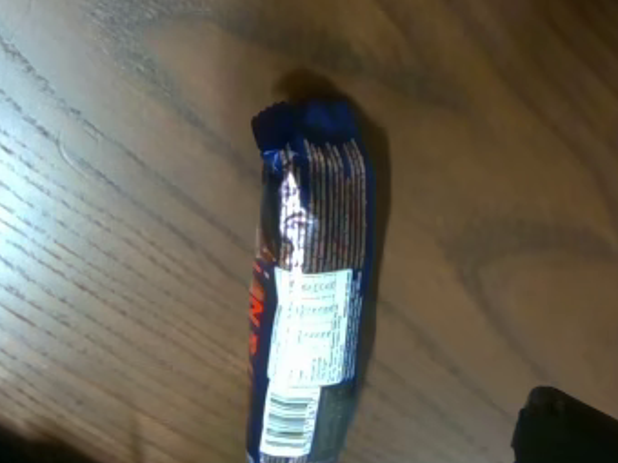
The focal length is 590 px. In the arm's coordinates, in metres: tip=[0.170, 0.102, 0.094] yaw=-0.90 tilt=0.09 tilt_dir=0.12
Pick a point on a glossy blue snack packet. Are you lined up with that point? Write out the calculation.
Glossy blue snack packet: pixel (313, 242)
Spot straight below the gripper: (212, 208)
Offset right in the image ≈ 0.029 m
Offset up in the image ≈ -0.001 m
Image right, in the arm's axes = (cos(yaw), sin(yaw)) = (cos(-0.90), sin(-0.90)) = (0.622, -0.783)
Image up, in the arm's axes = (-sin(yaw), cos(yaw)) = (0.783, 0.622)
Move = offset right × image right + offset up × image up = 0.029 × (0.622, -0.783) + (-0.001) × (0.783, 0.622) = (0.017, -0.023) m
Target = tip + move = (0.170, 0.102) + (0.017, -0.023) = (0.187, 0.079) m
Distance to move = √(0.017² + (-0.023)²) = 0.029 m
Lined up (within 0.02 m)? 0.029 ≥ 0.02, so no
